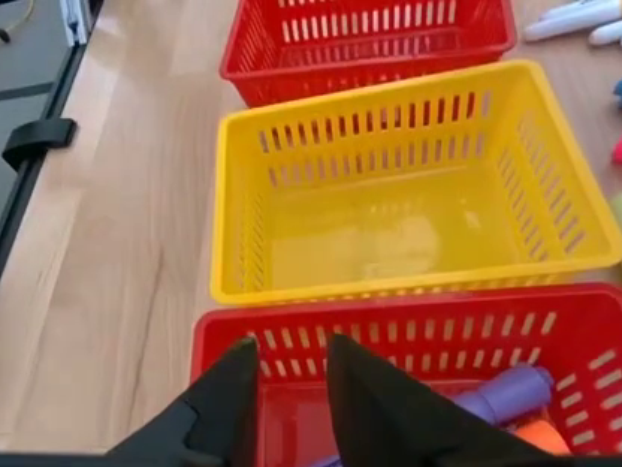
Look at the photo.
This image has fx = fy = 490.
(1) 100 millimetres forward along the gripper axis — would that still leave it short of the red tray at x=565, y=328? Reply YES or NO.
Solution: NO
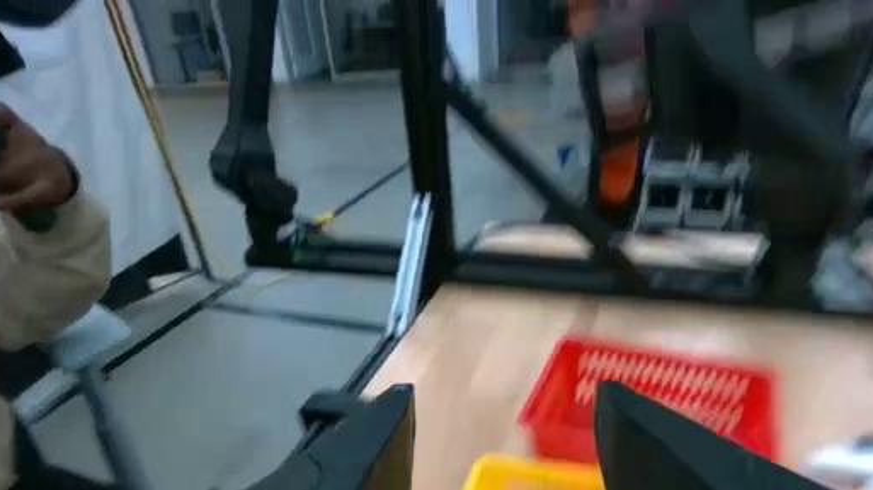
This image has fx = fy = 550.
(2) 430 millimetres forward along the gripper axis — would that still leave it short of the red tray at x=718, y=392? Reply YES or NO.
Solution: NO
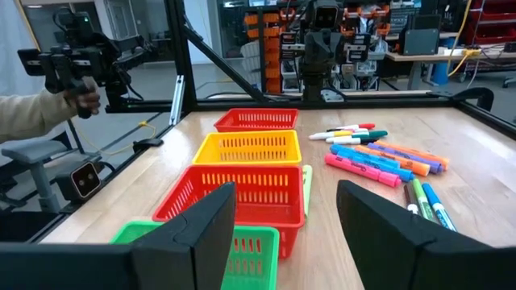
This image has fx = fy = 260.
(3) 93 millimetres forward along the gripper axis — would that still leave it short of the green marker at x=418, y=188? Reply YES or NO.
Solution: YES
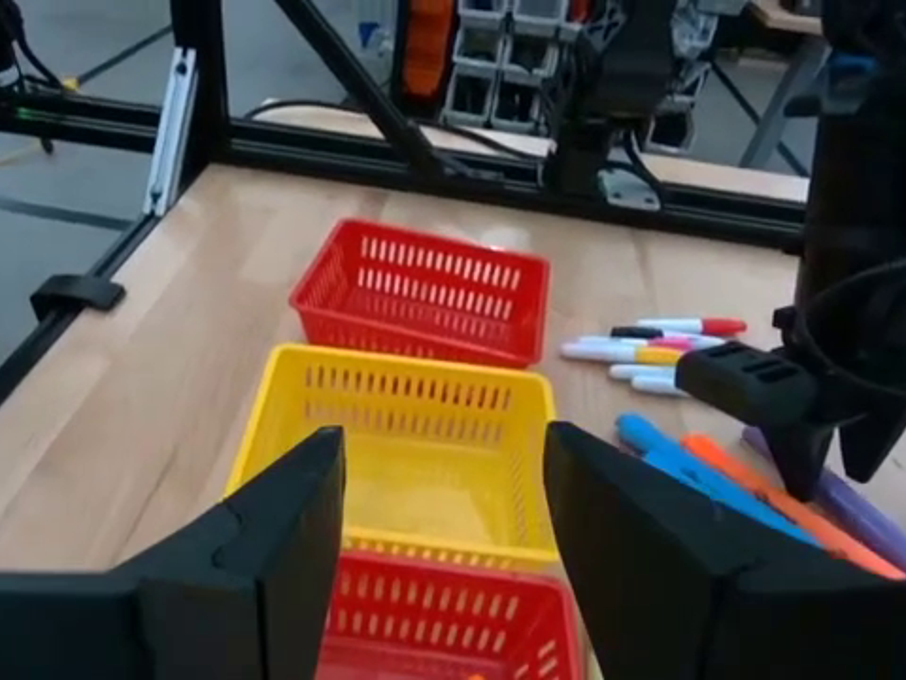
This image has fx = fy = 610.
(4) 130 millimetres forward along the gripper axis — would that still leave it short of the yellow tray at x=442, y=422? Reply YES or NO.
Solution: YES
